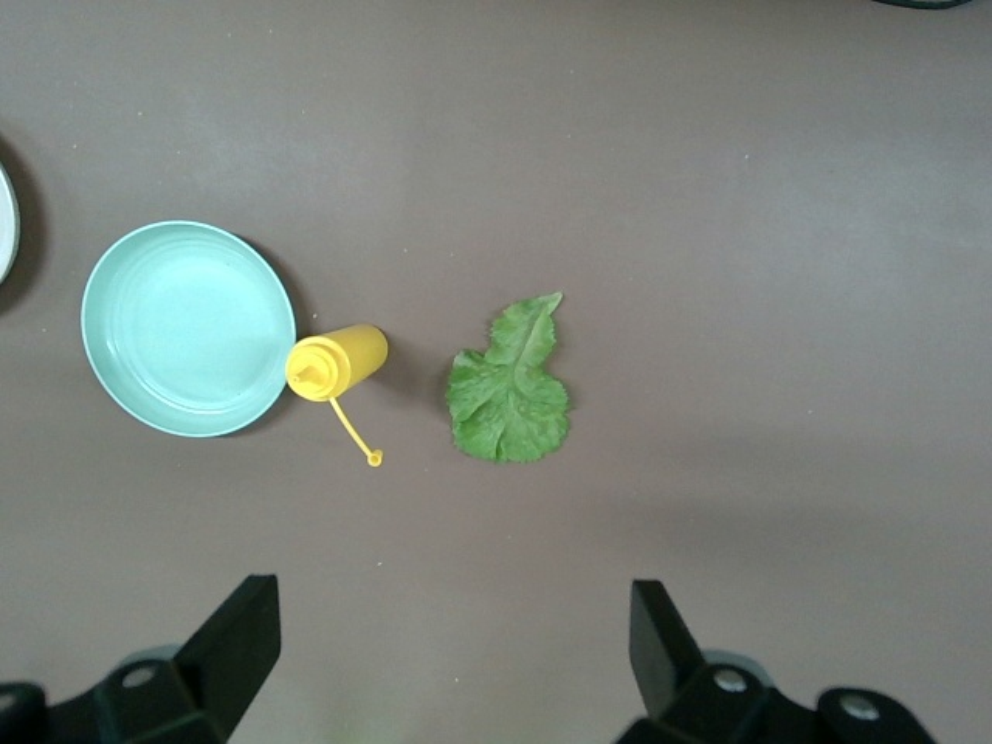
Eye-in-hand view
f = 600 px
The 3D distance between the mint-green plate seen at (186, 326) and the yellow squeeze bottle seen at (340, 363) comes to 23.3 centimeters.
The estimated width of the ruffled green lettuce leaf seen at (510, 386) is 9.7 centimeters.
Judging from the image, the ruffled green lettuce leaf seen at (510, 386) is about 14.2 centimeters long.
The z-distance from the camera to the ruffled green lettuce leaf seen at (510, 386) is 56.1 centimeters.
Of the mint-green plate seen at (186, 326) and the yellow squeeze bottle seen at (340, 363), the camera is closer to the yellow squeeze bottle.
